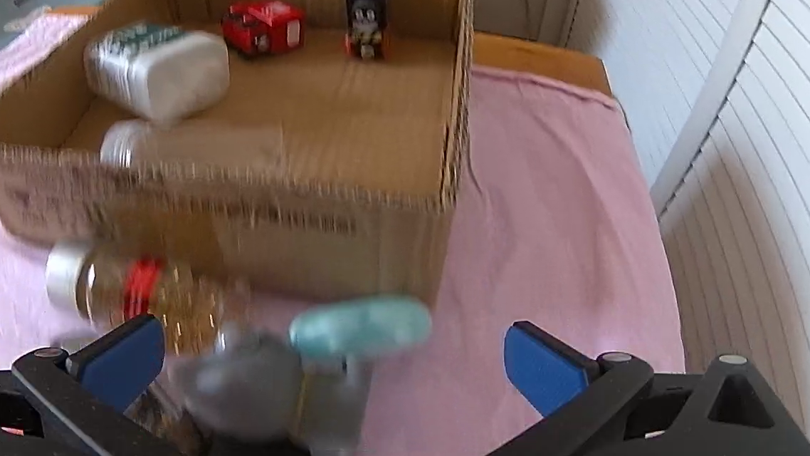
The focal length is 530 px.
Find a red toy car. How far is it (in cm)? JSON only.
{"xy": [262, 25], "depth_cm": 35.8}
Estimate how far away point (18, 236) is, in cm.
27.0
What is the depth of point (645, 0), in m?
0.73
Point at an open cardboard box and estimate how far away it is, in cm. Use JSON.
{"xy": [297, 228], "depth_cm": 20.8}
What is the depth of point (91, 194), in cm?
22.3
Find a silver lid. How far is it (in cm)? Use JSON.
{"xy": [67, 275], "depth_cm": 21.8}
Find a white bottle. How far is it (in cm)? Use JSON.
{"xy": [159, 71], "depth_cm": 28.1}
